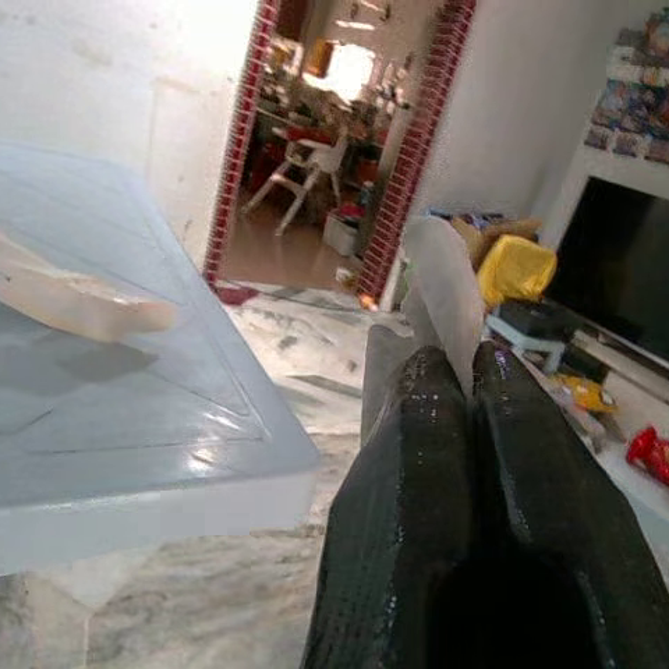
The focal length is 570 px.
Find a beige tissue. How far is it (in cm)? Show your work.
Location: (75, 303)
Edge pixels: (55, 328), (78, 273)
Size in pixels = sqrt((78 - 55)**2 + (328 - 273)**2) = 60 px
Physical size ~ 3.9 cm
Distance from the camera = focal length * physical size / size in pixels = 570 * 3.9 / 60 = 37.0 cm
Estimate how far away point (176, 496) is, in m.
0.273
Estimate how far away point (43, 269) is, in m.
0.375
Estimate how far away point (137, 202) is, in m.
0.742
